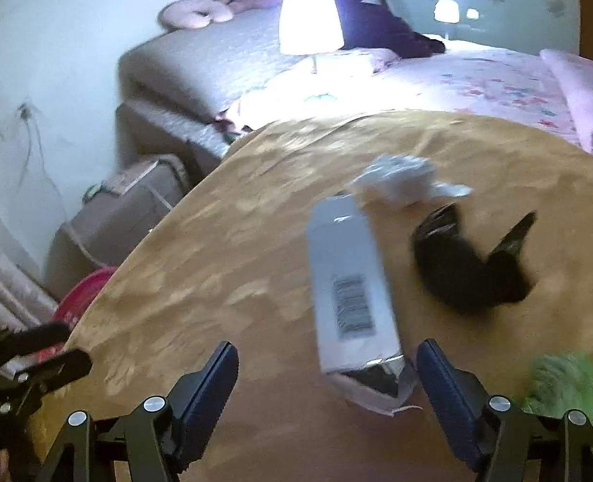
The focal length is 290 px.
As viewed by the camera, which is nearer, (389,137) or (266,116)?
(389,137)

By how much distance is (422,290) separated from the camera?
14.1 cm

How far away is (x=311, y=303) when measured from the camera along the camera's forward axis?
153 mm

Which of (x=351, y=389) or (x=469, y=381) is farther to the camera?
(x=351, y=389)

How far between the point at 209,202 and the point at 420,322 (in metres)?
0.194

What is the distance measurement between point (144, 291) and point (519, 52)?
2408mm

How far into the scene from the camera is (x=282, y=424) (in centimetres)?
11.2

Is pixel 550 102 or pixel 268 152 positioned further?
pixel 550 102

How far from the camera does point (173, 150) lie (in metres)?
0.975

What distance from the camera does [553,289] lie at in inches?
4.57

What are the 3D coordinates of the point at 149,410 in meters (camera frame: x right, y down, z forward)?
(-0.044, 0.047, 0.068)

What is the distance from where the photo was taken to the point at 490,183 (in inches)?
7.30

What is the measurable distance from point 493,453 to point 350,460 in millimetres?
68

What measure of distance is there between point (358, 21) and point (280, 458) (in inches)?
63.19

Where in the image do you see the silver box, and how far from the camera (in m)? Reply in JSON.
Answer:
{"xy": [354, 297], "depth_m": 0.115}

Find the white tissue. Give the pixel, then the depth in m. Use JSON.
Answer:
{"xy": [397, 180], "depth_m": 0.171}

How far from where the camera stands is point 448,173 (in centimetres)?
20.3

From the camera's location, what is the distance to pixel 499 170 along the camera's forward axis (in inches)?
7.62

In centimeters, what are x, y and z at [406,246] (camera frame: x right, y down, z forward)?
(6.4, 0.2, 16.4)

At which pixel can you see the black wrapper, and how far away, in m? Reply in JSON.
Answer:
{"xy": [469, 263], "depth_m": 0.105}

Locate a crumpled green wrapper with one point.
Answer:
[565,383]
